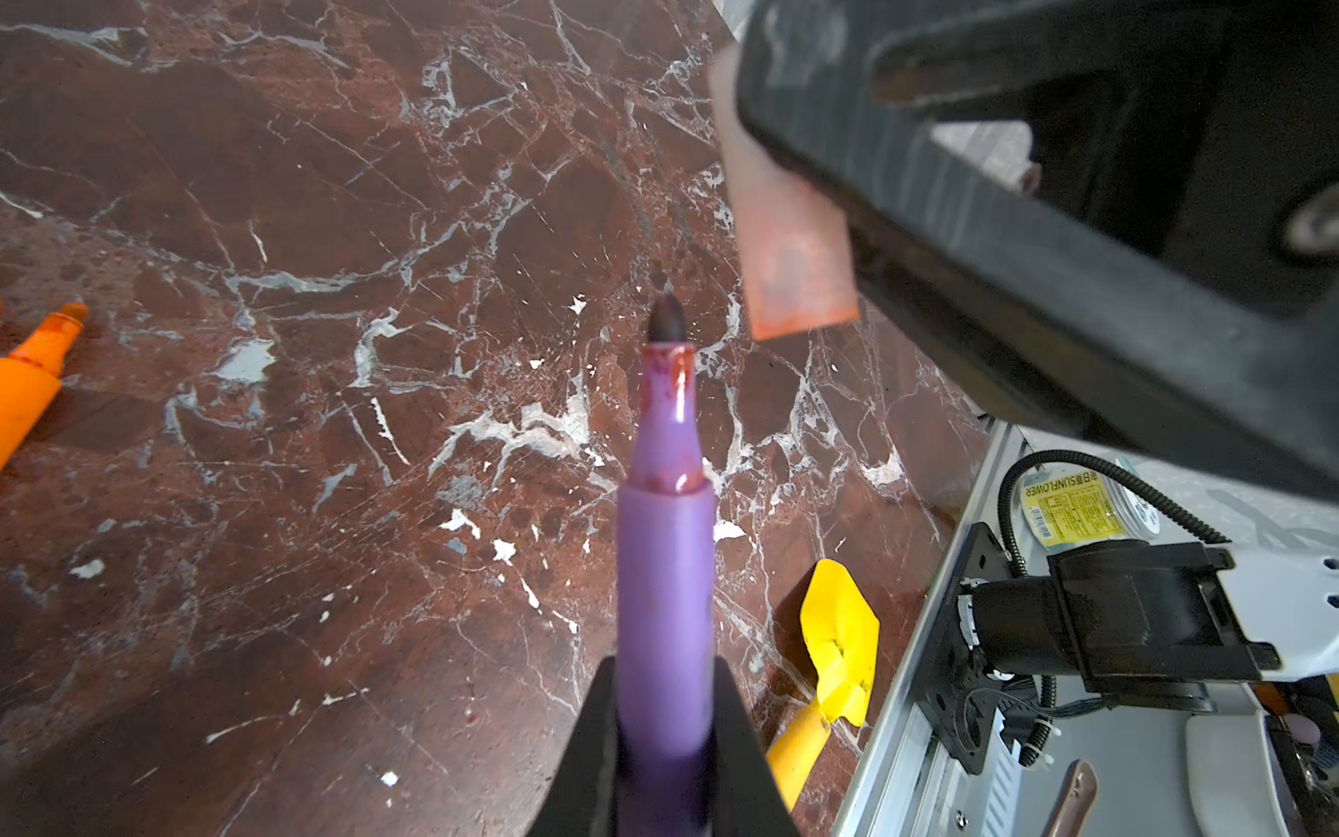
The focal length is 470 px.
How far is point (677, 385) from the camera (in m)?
0.065
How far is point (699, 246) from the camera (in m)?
0.374
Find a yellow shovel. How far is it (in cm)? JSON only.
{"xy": [839, 623], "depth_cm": 28.1}
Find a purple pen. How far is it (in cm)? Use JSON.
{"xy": [667, 498], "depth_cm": 6.4}
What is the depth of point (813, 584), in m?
0.302
